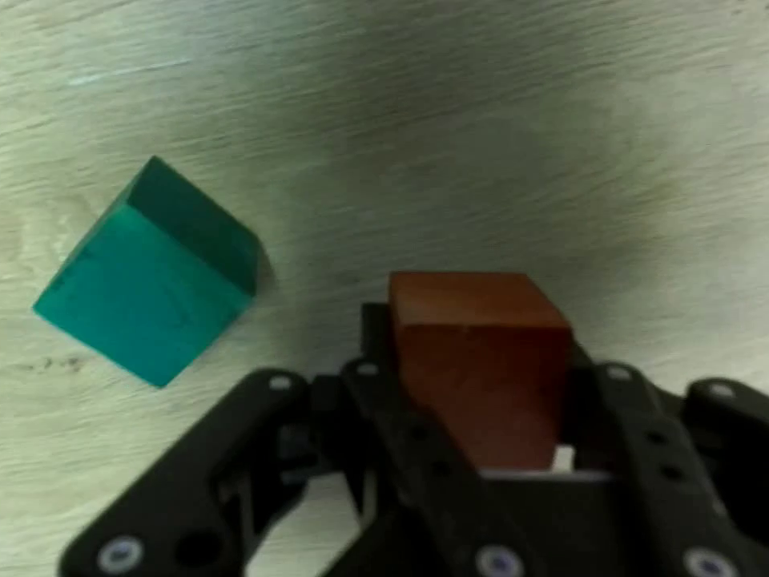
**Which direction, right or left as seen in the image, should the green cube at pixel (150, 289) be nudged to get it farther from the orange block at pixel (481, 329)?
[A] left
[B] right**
A

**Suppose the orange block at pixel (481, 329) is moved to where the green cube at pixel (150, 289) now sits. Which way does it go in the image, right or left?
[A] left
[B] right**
A

